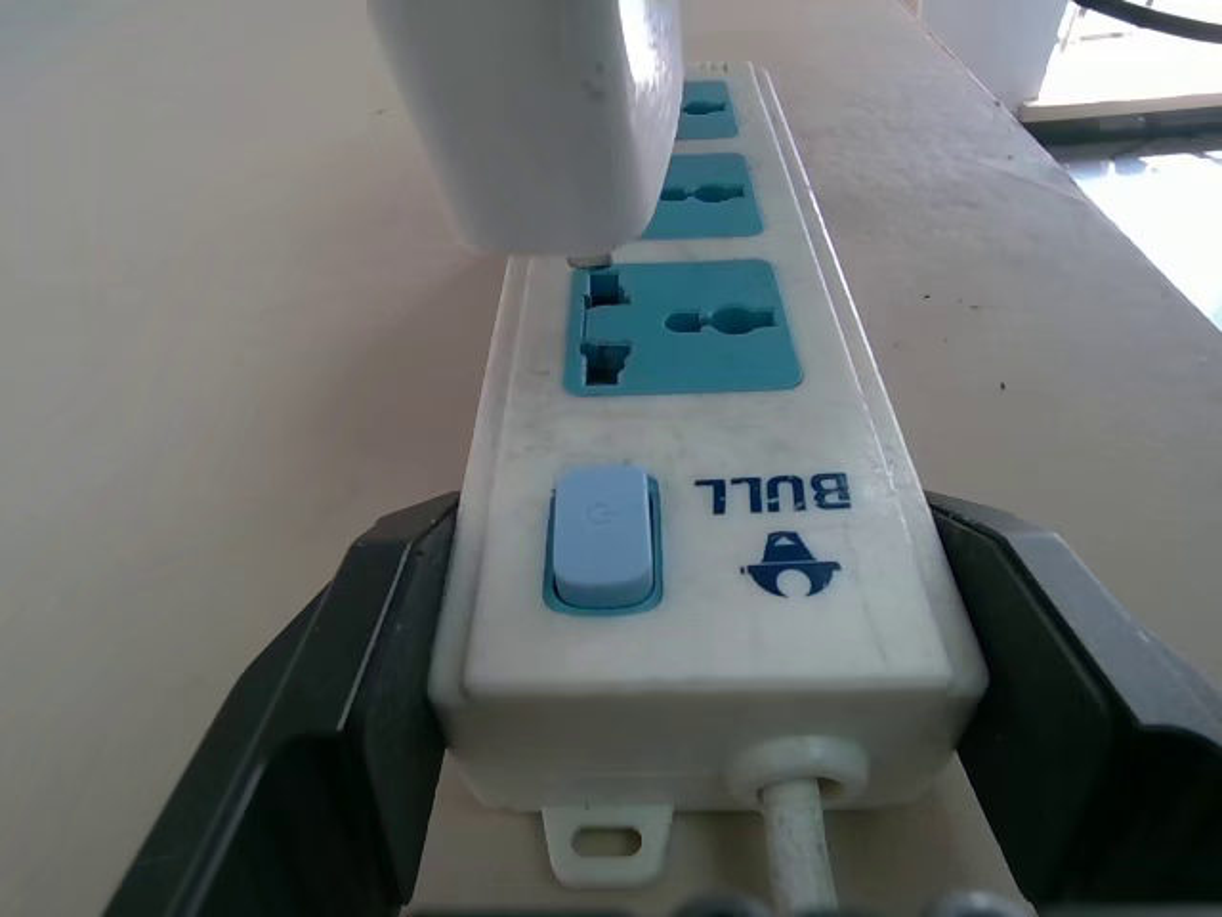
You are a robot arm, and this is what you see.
Query: For my lab report, what is the width of the blue switch?
Result: 0.011 m
Query: the depth at the blue switch?
Result: 0.084 m
Query: Depth reading at the white charger?
Result: 0.070 m
